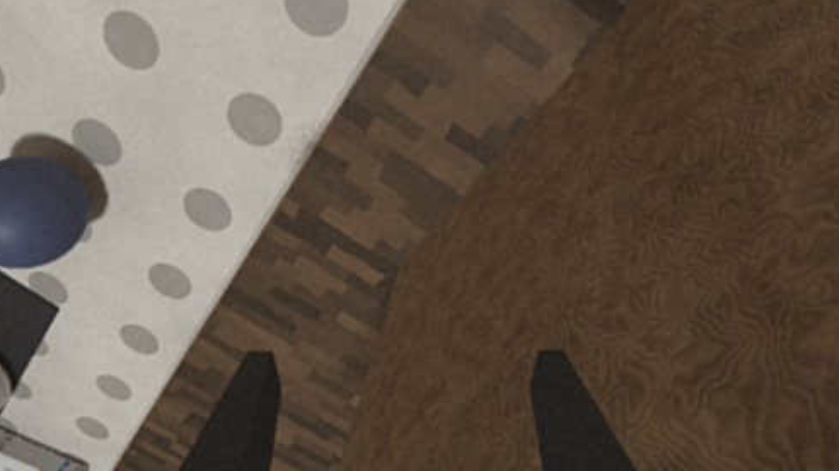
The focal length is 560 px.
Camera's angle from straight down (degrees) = 37
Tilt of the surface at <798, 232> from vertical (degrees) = 0
